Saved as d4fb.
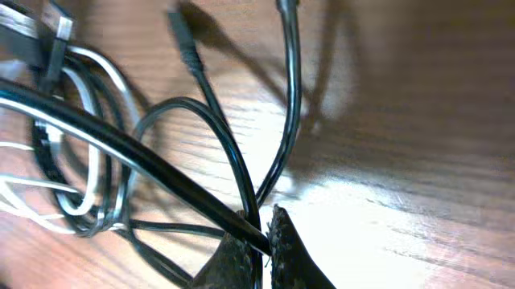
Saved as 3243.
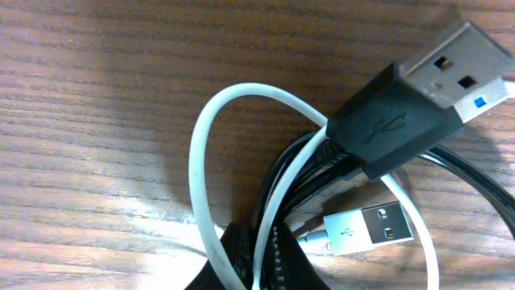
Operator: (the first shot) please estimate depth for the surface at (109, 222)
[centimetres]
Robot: 17 cm from the camera.
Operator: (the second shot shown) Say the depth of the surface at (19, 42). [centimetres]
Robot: I'd say 7 cm.
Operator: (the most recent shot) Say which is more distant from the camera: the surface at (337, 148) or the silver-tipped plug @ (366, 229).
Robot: The silver-tipped plug @ (366, 229) is the farther one.
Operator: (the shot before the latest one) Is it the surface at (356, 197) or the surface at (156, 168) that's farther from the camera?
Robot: The surface at (356, 197) is the more distant one.
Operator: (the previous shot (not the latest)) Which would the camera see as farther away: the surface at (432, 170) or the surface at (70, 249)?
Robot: The surface at (70, 249), it's more distant.
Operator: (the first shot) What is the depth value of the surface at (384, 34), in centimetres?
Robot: About 9 cm from the camera.
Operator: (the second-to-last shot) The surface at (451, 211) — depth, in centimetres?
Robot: About 9 cm.
